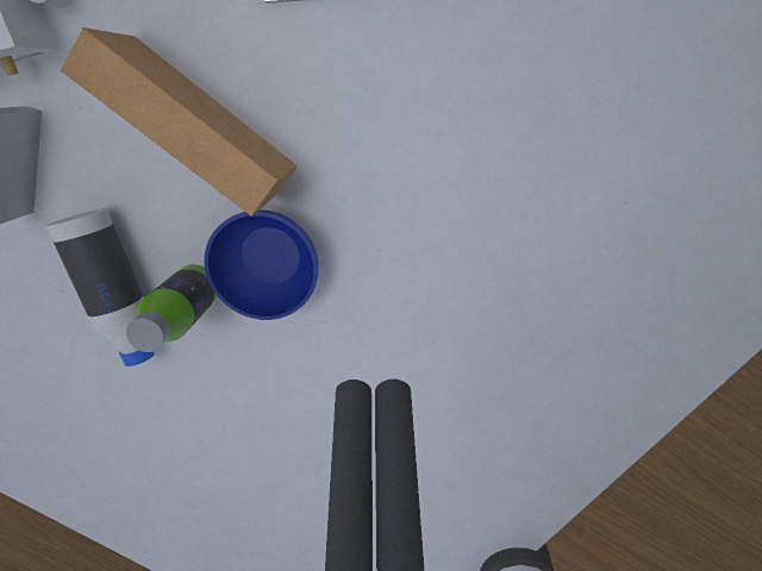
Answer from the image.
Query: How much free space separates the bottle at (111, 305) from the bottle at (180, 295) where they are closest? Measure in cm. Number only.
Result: 2.2
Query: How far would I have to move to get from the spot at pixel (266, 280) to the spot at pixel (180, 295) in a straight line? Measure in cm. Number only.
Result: 8.7
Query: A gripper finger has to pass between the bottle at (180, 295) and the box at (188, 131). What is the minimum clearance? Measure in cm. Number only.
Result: 10.1
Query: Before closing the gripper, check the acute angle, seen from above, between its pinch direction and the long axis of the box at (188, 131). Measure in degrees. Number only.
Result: 39
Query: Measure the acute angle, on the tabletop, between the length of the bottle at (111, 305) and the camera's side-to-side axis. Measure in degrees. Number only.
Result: 76
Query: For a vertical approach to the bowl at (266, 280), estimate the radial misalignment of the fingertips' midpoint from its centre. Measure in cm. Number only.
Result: 14.9
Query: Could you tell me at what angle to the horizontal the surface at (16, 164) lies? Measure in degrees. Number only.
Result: 90
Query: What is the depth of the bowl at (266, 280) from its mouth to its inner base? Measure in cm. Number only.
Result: 3.5
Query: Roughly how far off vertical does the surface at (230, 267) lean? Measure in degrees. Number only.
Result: 43
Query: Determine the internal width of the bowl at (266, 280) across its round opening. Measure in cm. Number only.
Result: 9.5
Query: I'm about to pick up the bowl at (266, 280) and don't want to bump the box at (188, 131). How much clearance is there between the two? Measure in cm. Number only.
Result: 0.5
